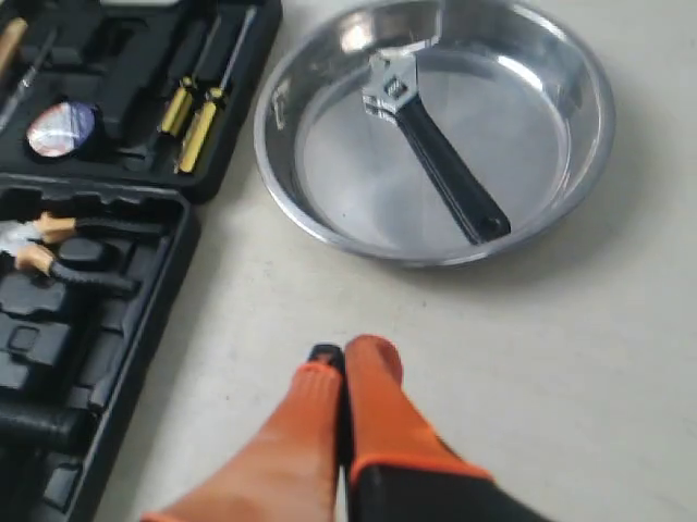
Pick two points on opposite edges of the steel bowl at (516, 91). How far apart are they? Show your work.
True size ≈ 22.0 cm
Opposite edges: (255, 133), (613, 133)
Size in the image = 613 - 255 = 358 px
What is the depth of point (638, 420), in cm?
27.6
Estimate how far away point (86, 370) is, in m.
0.326
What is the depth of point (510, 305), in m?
0.314
